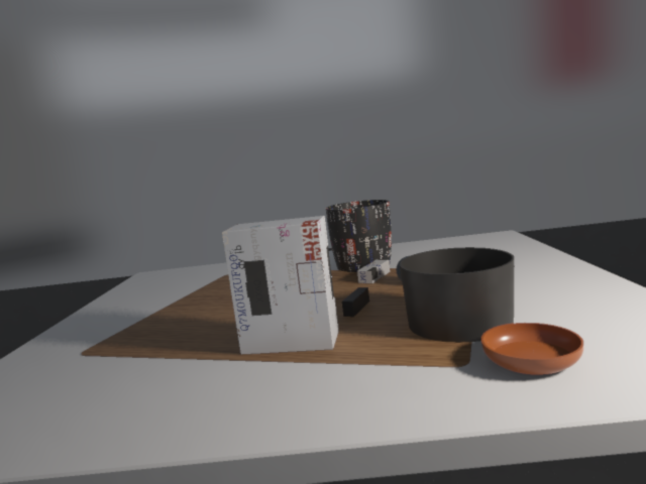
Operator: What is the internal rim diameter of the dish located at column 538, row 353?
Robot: 8.2 cm
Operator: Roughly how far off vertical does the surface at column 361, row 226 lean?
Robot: 1°
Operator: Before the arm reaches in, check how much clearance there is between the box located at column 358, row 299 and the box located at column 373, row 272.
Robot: 8.7 cm
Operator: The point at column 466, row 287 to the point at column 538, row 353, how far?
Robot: 8.9 cm
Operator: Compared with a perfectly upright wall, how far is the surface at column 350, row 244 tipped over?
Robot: 4°
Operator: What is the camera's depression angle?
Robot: 10°
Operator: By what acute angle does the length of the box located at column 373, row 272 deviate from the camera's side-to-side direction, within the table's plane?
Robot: 60°
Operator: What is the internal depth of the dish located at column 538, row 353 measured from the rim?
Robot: 1.6 cm
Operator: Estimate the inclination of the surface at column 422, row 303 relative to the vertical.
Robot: 3°
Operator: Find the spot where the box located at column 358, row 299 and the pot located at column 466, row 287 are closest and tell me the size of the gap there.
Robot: 7.3 cm
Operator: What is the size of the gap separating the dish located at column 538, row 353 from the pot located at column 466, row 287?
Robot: 1.7 cm
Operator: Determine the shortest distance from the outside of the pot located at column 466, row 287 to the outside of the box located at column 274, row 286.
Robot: 7.9 cm
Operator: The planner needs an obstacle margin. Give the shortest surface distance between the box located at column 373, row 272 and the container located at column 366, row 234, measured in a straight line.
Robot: 0.9 cm
